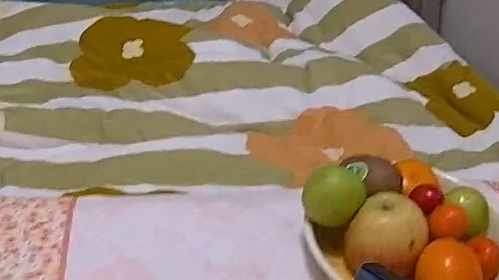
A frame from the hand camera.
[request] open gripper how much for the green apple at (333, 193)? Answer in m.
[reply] 0.049 metres.
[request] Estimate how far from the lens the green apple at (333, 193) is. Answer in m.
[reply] 0.441 metres.
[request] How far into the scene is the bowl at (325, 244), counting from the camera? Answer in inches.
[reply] 18.4 inches.
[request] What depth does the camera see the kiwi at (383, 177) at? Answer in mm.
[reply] 462 millimetres.
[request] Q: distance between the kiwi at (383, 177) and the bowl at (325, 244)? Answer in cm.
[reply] 7.8 centimetres.
